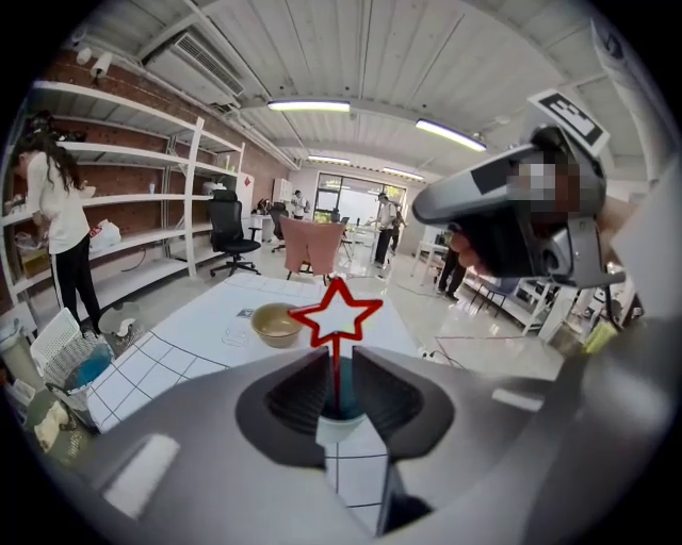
1. which is nearer, the spot at pixel [369, 150] or the spot at pixel [473, 151]
The spot at pixel [473, 151]
2. Of the spot at pixel [457, 352] and the spot at pixel [198, 241], which one is farther from the camera?
The spot at pixel [198, 241]
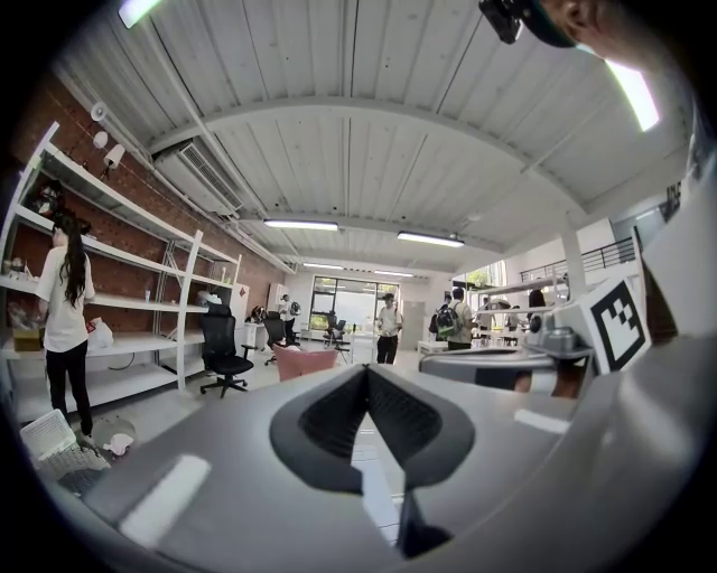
3. which is nearer, the spot at pixel [434, 274] or the spot at pixel [303, 181]
The spot at pixel [303, 181]
4. Of the spot at pixel [344, 246] and the spot at pixel [337, 304], which one is farther from the camera?
The spot at pixel [337, 304]
